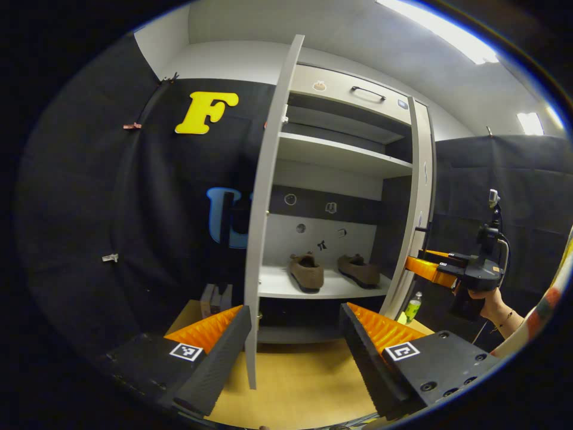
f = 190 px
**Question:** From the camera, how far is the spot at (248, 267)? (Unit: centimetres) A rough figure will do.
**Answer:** The spot at (248, 267) sits about 20 centimeters away.

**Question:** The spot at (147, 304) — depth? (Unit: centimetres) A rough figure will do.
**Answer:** Roughly 77 centimeters from the viewpoint.

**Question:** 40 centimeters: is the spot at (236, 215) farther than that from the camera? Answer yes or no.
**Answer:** yes

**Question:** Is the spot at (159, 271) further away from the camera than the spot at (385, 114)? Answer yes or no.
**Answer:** yes

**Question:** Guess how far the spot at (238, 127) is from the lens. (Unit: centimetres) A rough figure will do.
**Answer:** The spot at (238, 127) sits about 86 centimeters away.

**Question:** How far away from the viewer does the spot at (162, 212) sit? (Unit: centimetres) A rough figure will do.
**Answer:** Close to 80 centimeters.

